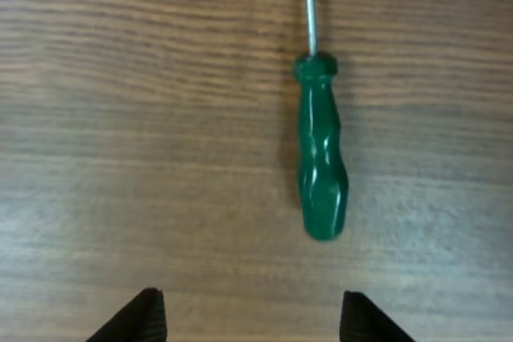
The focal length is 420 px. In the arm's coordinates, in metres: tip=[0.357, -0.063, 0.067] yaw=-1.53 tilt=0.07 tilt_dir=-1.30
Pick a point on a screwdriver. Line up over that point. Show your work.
Screwdriver: at (322, 172)
Going straight down, the gripper lands at: (242, 165)
Gap right in the picture ~ 0.028 m
Gap up in the picture ~ 0.005 m
Picture right, in the arm's axes = (cos(yaw), sin(yaw)) = (cos(-1.53), sin(-1.53)) = (0.041, -0.999)
Picture up, in the arm's axes = (-sin(yaw), cos(yaw)) = (0.999, 0.041)
Move = gap right * picture right + gap up * picture up = 0.028 * (0.041, -0.999) + 0.005 * (0.999, 0.041) = (0.006, -0.028) m
New position = tip + move = (0.357, -0.063) + (0.006, -0.028) = (0.363, -0.091) m
Length of the move = sqrt(0.006**2 + (-0.028)**2) = 0.029 m
Already lined up (within 0.02 m)? 0.029 >= 0.02, so no
